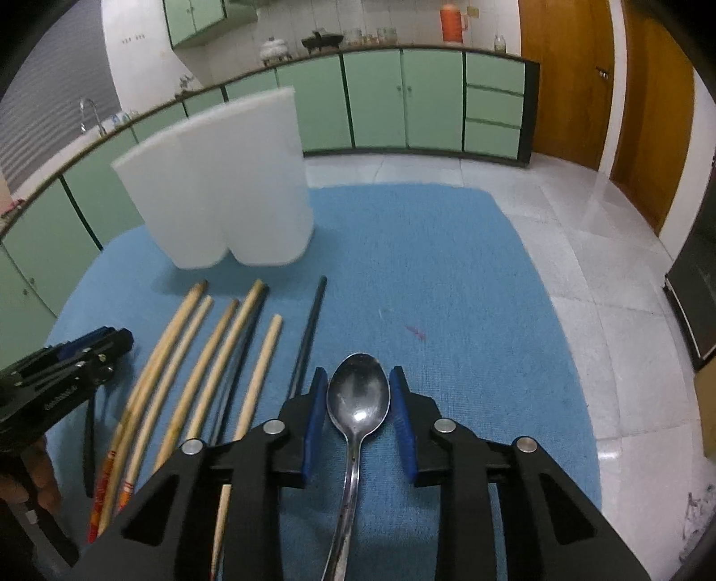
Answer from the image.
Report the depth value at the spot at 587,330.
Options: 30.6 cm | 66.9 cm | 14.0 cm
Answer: 66.9 cm
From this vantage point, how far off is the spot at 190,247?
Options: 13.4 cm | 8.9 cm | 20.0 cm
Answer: 20.0 cm
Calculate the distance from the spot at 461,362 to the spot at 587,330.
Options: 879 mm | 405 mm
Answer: 879 mm
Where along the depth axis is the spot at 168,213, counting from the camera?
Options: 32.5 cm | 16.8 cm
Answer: 16.8 cm
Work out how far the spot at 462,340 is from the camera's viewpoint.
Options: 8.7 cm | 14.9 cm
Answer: 14.9 cm
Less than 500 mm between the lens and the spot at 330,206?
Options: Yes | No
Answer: Yes
